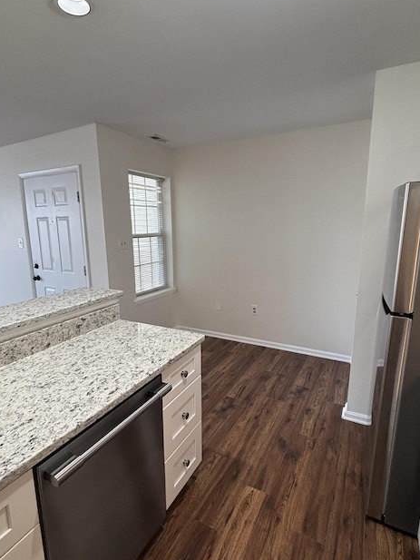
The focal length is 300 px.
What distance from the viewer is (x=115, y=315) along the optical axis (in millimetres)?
1887

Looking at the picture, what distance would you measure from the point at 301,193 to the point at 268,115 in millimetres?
920

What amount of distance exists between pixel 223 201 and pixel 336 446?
2829mm

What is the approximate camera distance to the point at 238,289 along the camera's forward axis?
3926 mm

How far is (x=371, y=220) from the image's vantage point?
2161 mm

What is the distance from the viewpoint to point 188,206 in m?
4.08

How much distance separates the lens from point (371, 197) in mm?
2137

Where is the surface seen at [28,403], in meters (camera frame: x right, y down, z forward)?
(-0.64, 0.43, 1.01)

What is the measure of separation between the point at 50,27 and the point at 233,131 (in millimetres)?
2098

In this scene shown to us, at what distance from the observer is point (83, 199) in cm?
304

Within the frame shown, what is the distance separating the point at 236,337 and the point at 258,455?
2.05 metres

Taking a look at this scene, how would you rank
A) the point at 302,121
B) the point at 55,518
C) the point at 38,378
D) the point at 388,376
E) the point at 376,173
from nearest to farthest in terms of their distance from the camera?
the point at 55,518
the point at 38,378
the point at 388,376
the point at 376,173
the point at 302,121

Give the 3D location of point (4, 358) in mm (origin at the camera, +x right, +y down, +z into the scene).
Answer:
(-910, 349, 1272)

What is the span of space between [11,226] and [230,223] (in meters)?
2.81

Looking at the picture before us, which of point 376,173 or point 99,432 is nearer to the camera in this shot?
point 99,432

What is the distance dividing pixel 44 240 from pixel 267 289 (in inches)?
107

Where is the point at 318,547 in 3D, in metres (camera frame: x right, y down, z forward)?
(0.51, 1.28, 1.44)

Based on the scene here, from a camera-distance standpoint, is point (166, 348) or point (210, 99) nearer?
point (166, 348)

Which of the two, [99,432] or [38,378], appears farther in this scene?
[38,378]

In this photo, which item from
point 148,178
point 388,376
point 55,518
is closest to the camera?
point 55,518

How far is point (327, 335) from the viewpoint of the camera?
347 cm

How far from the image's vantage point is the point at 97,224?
3.02 m

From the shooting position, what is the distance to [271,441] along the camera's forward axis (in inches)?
84.6
